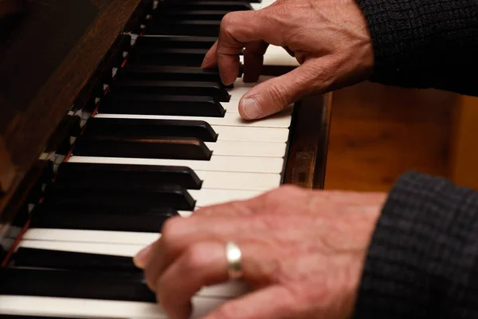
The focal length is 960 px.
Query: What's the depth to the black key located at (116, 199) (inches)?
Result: 23.0
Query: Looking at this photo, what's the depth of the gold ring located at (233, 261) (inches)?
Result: 19.3
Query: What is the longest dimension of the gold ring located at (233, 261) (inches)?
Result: 0.7
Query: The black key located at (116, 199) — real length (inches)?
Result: 3.6
